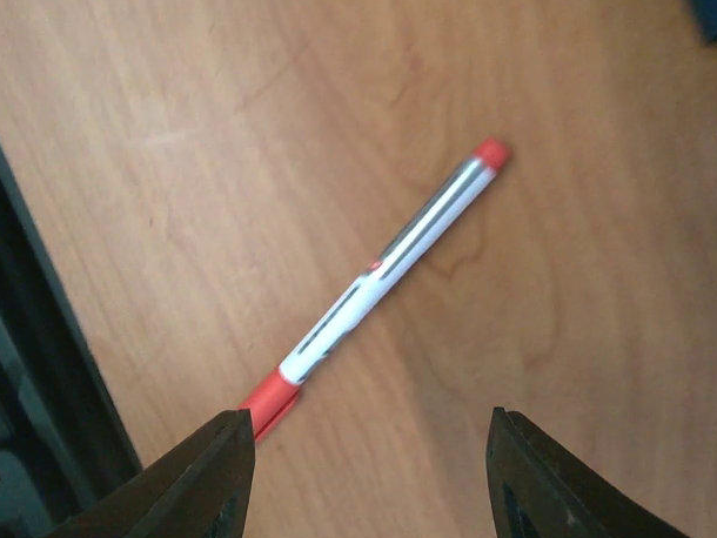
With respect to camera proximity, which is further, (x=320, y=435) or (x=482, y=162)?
(x=320, y=435)

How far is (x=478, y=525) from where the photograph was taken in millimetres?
167

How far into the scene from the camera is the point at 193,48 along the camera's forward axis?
14.4cm

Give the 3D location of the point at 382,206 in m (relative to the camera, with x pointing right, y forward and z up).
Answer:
(0.008, 0.148, 0.020)

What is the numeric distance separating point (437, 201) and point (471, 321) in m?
0.042

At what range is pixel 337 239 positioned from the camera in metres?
0.151

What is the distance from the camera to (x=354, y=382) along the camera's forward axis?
161 millimetres

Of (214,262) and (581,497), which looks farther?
(214,262)

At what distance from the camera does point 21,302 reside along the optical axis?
0.547 ft

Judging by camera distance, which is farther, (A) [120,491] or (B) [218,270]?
(B) [218,270]

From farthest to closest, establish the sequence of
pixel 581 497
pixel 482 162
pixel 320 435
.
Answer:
pixel 320 435
pixel 482 162
pixel 581 497

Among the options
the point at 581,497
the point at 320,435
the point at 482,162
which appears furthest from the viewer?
the point at 320,435

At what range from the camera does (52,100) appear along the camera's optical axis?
15.2 cm

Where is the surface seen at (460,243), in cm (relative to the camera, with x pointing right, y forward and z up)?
(3.3, 14.8, 0.8)

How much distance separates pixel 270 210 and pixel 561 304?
0.100m

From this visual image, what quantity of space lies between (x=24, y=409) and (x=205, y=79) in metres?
0.137

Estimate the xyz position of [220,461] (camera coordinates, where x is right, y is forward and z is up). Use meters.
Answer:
(-0.024, 0.080, -0.033)

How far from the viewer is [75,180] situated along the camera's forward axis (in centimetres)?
15.7

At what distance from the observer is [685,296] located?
144 mm

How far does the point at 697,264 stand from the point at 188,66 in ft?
0.564

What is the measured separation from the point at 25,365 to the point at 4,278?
0.032 m

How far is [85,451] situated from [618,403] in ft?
0.639

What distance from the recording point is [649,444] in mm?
154
